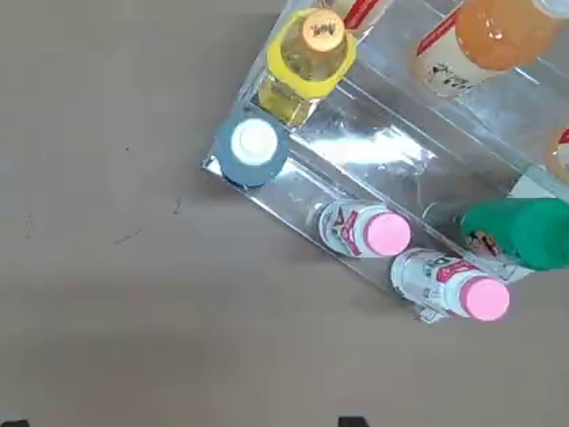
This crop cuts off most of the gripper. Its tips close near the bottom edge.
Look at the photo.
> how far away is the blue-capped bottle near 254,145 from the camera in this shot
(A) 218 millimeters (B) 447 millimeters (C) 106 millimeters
B
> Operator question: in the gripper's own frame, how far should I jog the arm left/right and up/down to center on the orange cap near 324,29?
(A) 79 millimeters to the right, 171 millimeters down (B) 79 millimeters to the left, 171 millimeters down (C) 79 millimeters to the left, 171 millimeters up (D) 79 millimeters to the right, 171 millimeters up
D
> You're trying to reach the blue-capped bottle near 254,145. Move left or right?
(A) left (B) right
B
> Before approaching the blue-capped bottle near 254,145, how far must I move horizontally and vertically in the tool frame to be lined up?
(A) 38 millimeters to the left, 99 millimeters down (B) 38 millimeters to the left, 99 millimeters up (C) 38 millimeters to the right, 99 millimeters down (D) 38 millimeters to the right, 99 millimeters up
D
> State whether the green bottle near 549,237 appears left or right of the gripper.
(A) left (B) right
B
